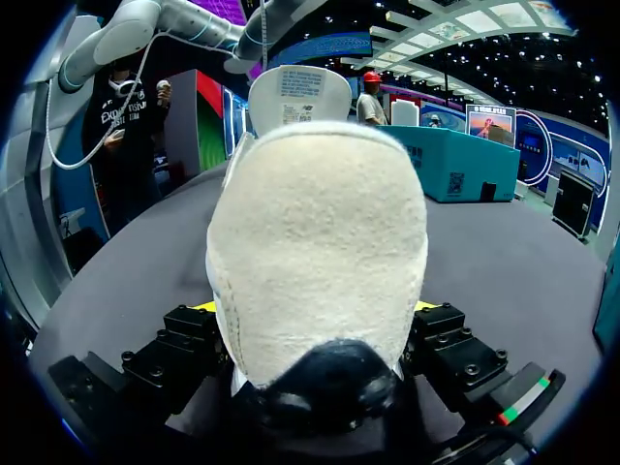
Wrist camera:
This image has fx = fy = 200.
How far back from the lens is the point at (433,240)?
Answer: Its depth is about 223 mm.
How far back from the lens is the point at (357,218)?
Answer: Its depth is about 50 mm.
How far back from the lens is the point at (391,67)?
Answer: Its depth is about 5851 mm.
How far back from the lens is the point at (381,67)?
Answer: Its depth is about 5916 mm.
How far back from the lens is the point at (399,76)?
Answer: Its depth is about 5969 mm.
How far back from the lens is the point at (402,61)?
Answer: Its depth is about 5553 mm.
